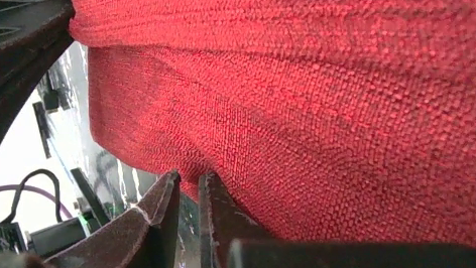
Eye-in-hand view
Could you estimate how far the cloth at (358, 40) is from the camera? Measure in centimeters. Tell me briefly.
Along the camera's viewing axis, the cloth at (358, 40) is 7.2 cm out.
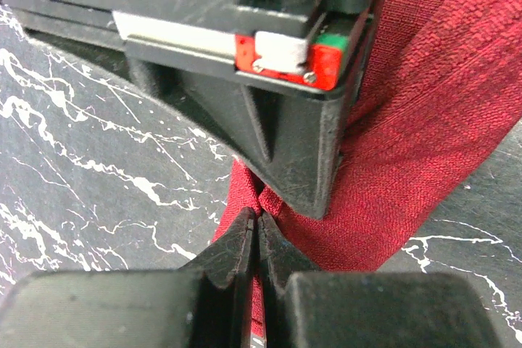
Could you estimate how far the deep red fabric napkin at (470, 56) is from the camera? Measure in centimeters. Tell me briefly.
Along the camera's viewing axis, the deep red fabric napkin at (470, 56) is 9.3 cm out.
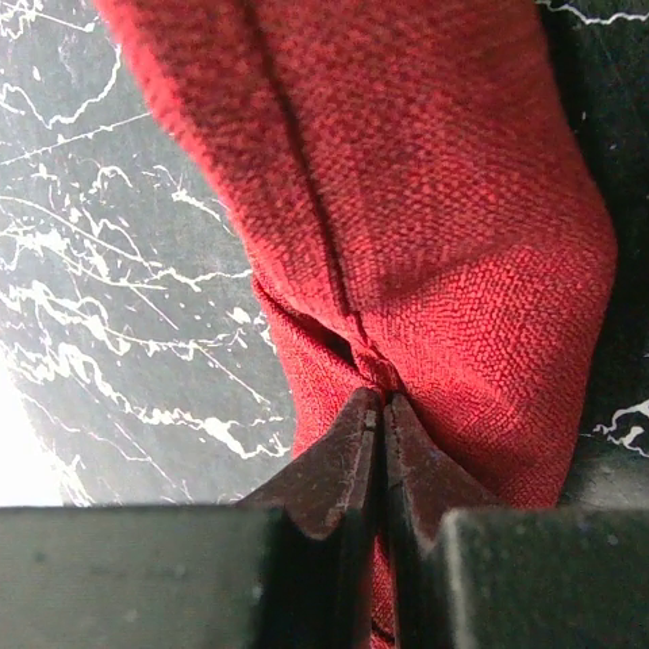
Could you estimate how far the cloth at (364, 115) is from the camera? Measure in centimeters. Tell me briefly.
Along the camera's viewing axis, the cloth at (364, 115) is 8.7 cm out.
